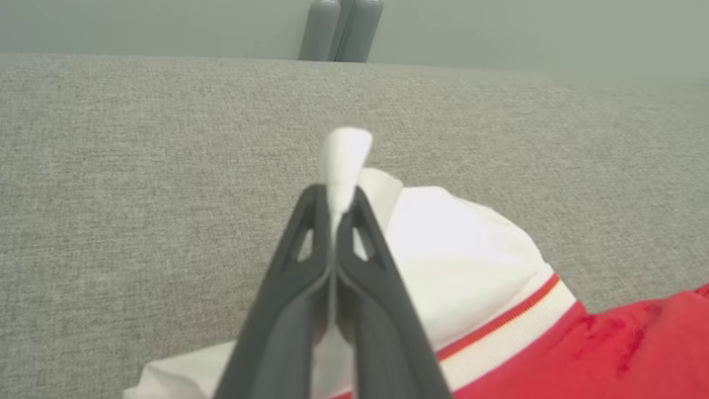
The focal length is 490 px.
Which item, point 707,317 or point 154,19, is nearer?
point 707,317

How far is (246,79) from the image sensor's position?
24.4cm

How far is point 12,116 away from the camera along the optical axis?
0.187 meters

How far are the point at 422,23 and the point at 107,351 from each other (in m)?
0.567

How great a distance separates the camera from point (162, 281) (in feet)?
0.517

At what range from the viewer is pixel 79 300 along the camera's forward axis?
0.477 ft

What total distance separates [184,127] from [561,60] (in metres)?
0.714

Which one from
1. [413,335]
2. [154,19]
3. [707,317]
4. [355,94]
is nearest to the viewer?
[413,335]

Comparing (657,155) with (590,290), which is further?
(657,155)

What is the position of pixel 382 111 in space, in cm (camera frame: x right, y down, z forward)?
(1.5, -4.6, 25.2)

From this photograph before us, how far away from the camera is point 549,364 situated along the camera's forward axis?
0.174 metres

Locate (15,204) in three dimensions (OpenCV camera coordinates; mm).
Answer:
(-119, 2, 160)

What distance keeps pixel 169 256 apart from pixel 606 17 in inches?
30.48

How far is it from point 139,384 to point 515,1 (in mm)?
655

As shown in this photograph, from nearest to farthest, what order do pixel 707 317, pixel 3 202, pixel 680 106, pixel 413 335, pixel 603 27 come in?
pixel 413 335
pixel 3 202
pixel 707 317
pixel 680 106
pixel 603 27

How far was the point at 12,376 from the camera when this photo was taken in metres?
0.127

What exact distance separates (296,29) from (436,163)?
38.5 cm

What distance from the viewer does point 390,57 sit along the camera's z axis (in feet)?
2.080

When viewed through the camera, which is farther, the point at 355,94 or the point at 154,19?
the point at 154,19

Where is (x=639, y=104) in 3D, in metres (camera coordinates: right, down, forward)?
(0.204, -0.069, 0.355)

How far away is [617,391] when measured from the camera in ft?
0.570

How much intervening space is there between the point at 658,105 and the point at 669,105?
0.014m

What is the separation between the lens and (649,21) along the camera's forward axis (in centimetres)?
77.5
